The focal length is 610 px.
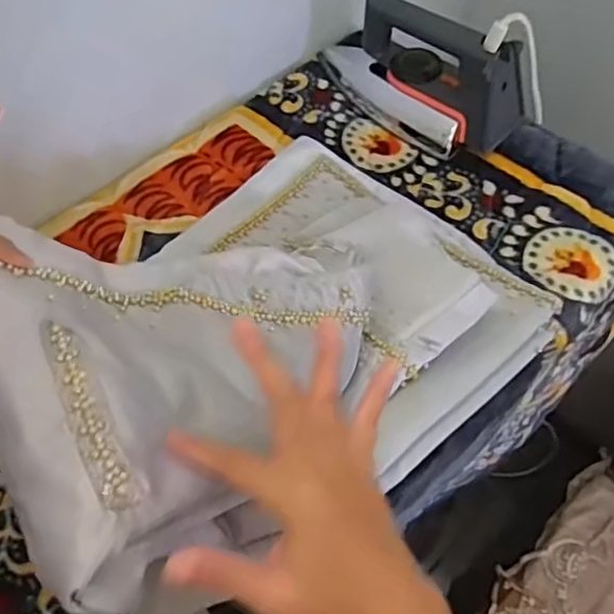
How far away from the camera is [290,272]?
453mm

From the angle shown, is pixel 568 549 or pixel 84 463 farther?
pixel 568 549

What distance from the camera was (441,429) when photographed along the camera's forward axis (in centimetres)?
44.7

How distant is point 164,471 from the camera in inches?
11.28

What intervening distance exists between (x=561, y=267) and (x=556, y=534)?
18.56 inches

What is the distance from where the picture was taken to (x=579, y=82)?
942 mm

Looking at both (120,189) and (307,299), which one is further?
(120,189)

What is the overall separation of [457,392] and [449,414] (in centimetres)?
1.6

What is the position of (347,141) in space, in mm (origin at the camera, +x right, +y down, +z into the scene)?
(40, -168, 625)

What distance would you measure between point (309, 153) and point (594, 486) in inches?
25.34

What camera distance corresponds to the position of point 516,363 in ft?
1.557

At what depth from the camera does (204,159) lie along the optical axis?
0.610 metres

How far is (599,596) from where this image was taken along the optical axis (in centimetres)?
80.5

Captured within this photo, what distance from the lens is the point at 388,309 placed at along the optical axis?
492mm

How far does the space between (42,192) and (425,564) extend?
1.129 meters

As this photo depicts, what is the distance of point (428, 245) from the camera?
49.9cm

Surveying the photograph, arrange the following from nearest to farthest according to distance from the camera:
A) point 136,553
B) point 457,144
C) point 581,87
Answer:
1. point 136,553
2. point 457,144
3. point 581,87

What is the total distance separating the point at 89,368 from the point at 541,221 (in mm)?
432

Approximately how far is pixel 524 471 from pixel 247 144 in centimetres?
100.4

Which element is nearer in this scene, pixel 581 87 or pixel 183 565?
pixel 183 565

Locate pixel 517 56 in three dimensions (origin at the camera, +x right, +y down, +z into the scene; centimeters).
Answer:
(19.0, -22.8, 56.6)

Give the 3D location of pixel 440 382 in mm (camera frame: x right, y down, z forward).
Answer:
(97, 55, 456)

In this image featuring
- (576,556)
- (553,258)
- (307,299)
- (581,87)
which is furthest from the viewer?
(581,87)
